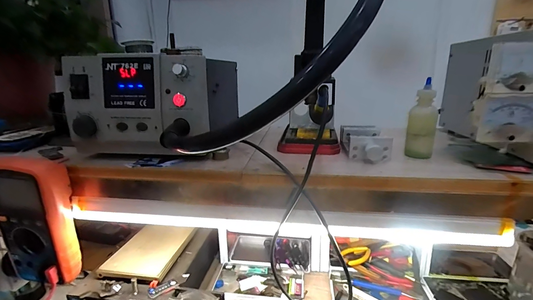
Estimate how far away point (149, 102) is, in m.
0.398
